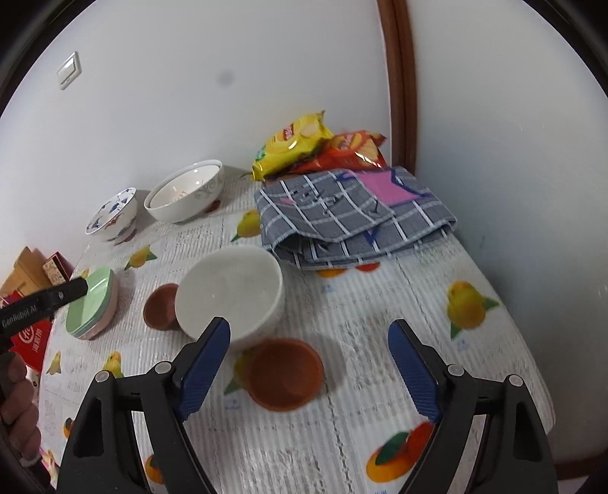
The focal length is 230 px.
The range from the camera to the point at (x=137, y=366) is 0.23 metres.
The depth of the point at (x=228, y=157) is 0.52 metres.
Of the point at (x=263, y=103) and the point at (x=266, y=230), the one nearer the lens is the point at (x=266, y=230).
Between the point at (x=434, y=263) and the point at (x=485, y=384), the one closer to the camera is the point at (x=485, y=384).
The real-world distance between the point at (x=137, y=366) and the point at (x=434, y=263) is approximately 0.42 metres.
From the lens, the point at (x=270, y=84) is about 0.42 metres away.
